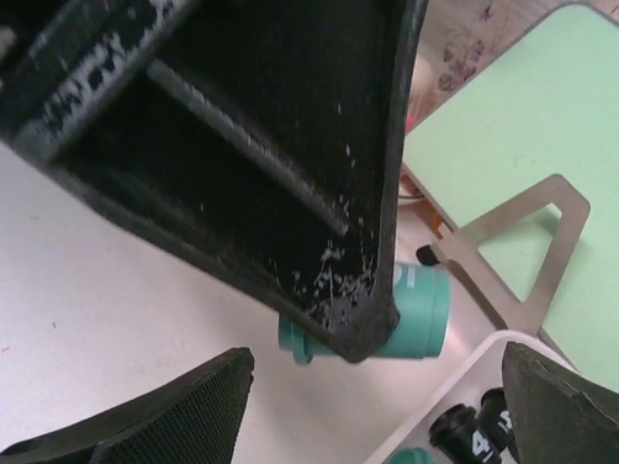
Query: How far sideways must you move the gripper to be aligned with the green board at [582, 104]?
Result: 0.192m to the right
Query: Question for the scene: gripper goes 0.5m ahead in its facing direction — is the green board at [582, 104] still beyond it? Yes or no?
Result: no
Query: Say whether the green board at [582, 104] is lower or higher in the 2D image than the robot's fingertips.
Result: higher
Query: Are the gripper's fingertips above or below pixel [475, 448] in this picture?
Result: above
